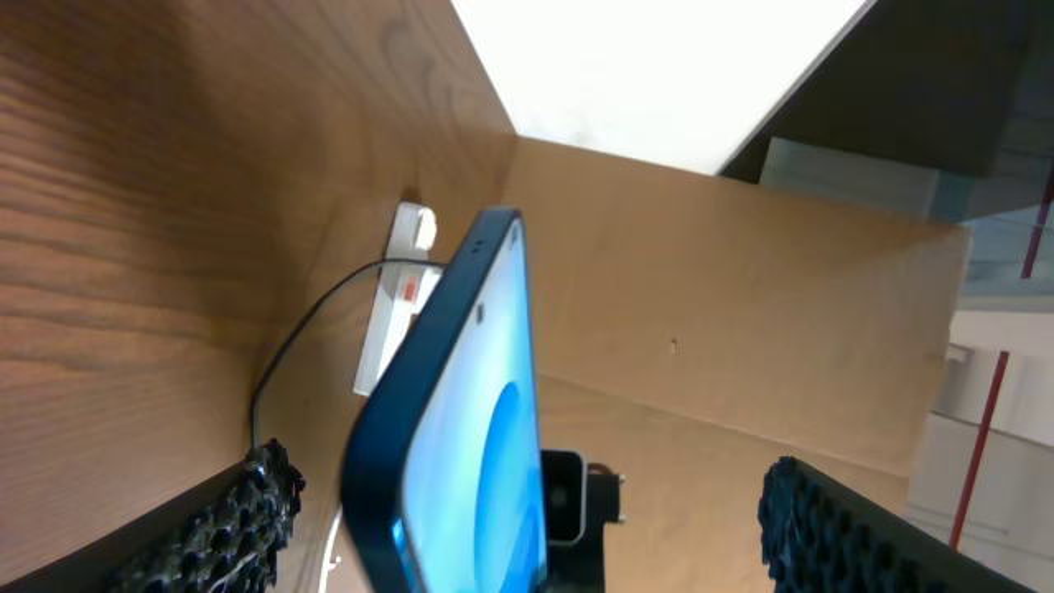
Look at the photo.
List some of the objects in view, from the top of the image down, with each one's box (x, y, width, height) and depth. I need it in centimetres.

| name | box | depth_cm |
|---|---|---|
| cardboard box | [504, 138, 466, 453] | 90.7 |
| white power strip | [354, 203, 87, 192] | 54.2 |
| blue smartphone | [341, 209, 206, 384] | 7.4 |

